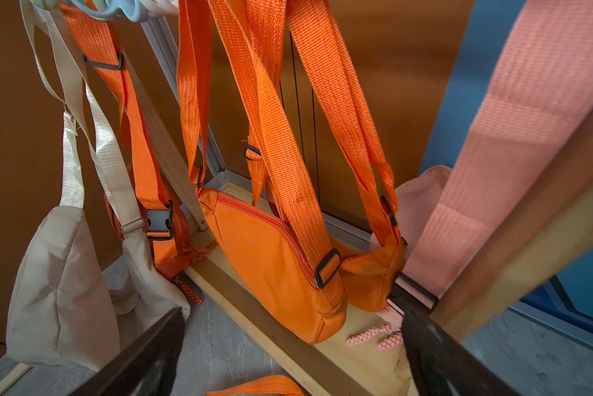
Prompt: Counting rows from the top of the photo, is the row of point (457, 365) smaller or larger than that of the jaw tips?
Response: larger

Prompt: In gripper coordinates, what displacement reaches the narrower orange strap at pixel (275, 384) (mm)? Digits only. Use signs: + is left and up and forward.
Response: (31, -321, 126)

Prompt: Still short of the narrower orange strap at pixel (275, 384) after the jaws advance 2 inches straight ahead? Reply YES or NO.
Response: YES

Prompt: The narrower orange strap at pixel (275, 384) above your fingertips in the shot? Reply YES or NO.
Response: NO

